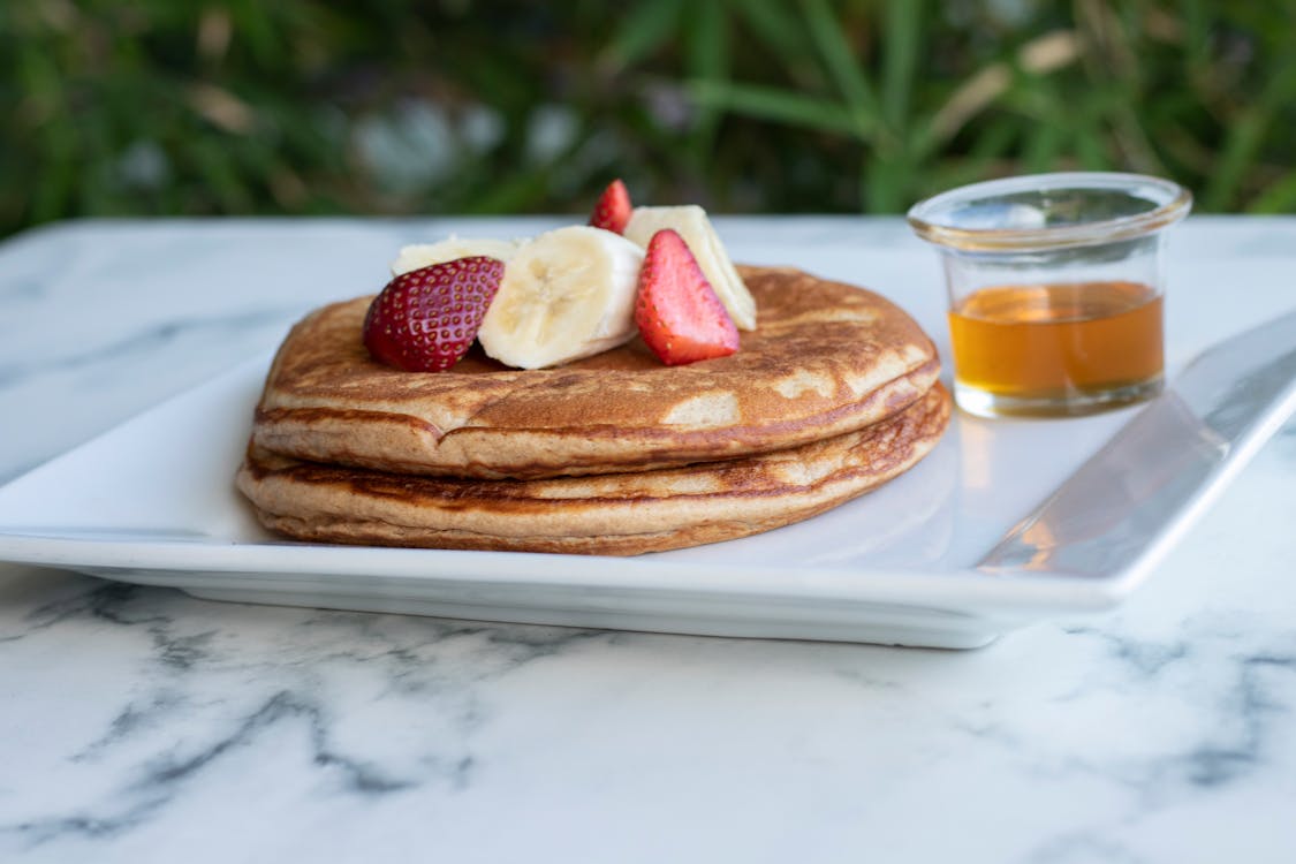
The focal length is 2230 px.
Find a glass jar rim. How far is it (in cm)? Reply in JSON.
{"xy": [1053, 236], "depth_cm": 50.5}
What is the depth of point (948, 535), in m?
0.446
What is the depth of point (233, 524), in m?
0.490
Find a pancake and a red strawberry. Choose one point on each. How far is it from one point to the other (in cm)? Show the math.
Pancake: pixel (590, 498), depth ~ 43.8 cm
Red strawberry: pixel (432, 313), depth ~ 48.3 cm
Gap across the image ~ 5.2 cm
Depth gap = 48.3 - 43.8 = 4.5 cm
Total distance = sqrt(gap across the image**2 + depth gap**2) = sqrt(5.2**2 + 4.5**2) = 6.9 cm
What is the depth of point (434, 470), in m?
0.449
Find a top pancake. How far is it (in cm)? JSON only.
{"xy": [600, 396], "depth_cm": 44.7}
